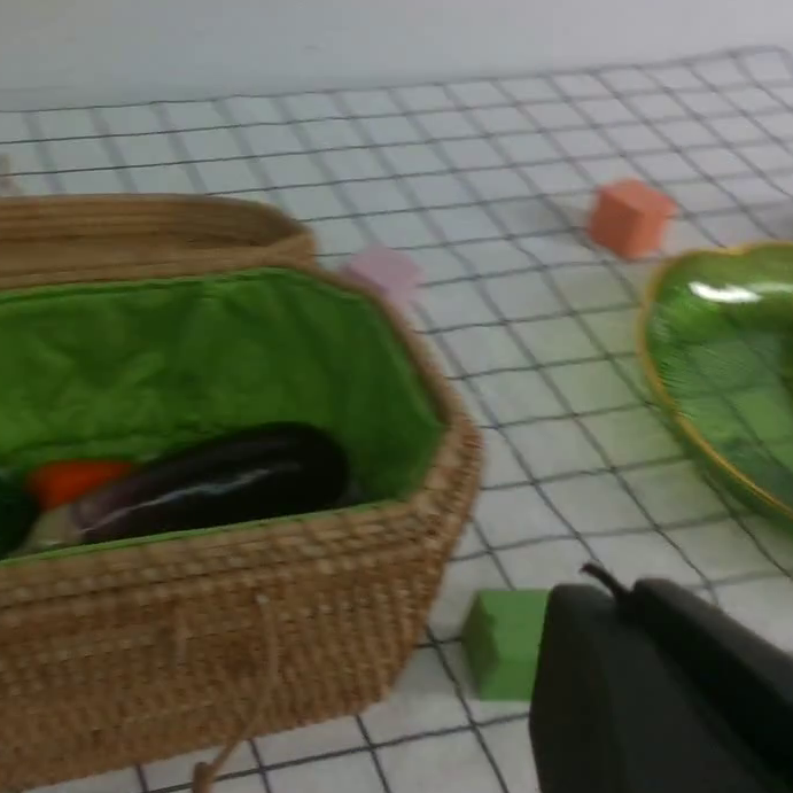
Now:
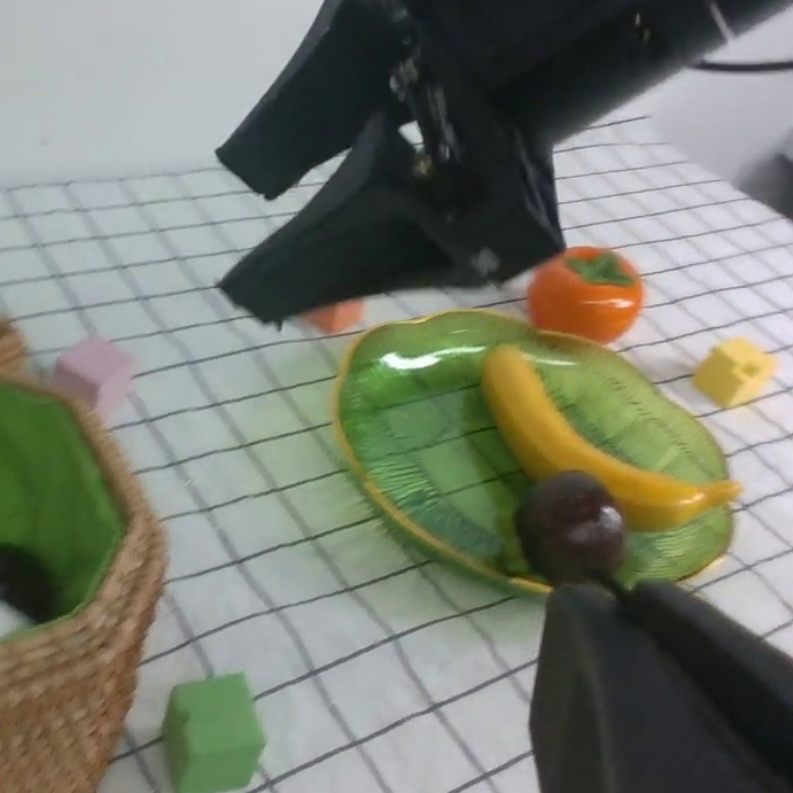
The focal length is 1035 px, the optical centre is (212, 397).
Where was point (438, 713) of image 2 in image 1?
hidden
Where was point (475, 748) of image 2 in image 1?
out of view
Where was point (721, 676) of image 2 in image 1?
on the gripper
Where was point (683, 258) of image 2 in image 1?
out of view
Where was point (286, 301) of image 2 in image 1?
moved
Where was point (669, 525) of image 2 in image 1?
out of view
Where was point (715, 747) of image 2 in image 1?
on the gripper
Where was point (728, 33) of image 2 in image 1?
moved
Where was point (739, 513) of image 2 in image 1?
out of view
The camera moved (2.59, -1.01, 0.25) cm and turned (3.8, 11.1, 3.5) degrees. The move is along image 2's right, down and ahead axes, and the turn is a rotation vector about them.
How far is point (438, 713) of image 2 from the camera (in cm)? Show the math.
Same point in image 1: hidden, so can't triangulate
Depth ≈ 51.0 cm
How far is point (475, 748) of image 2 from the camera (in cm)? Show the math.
Same point in image 1: out of view, so can't triangulate
Depth ≈ 49.7 cm
